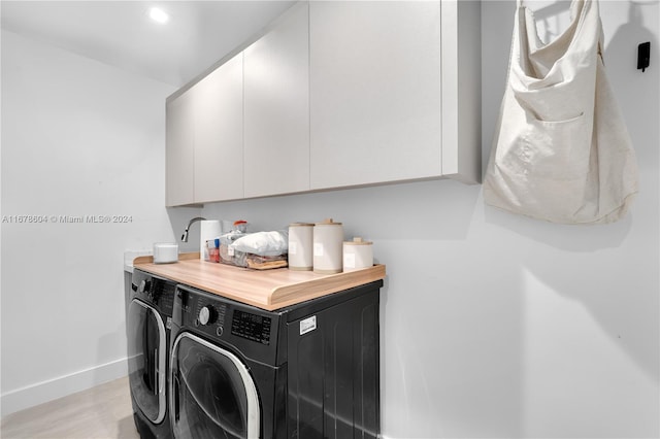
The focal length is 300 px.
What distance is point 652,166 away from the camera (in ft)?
2.94

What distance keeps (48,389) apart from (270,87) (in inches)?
96.8

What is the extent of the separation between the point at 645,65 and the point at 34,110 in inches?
122

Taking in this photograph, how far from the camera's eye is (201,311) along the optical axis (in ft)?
3.53

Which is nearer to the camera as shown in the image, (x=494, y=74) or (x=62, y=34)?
(x=494, y=74)

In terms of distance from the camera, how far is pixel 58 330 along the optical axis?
6.80 feet

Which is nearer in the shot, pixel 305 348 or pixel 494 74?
pixel 305 348

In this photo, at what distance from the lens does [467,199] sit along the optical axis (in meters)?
1.21

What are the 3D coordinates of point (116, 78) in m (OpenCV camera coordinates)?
(-1.65, -1.08, 2.30)

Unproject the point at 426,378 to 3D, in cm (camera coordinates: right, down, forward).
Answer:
(43, 70, 131)

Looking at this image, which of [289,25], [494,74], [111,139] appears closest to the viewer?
[494,74]

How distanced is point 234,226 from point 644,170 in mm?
1916

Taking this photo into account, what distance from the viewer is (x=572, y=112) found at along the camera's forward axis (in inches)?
31.5

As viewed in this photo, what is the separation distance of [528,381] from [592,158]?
0.80 meters

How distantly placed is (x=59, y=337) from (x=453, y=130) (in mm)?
2771

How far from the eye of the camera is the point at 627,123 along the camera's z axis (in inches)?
36.7

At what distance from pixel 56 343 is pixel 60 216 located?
879 millimetres

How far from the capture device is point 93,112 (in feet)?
7.22

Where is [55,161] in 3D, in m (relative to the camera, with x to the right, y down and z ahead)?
(-1.89, -0.40, 2.05)

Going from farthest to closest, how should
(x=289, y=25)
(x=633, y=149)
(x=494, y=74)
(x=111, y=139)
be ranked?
1. (x=111, y=139)
2. (x=289, y=25)
3. (x=494, y=74)
4. (x=633, y=149)

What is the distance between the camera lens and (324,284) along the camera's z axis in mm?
1088

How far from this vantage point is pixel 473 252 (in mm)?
1189
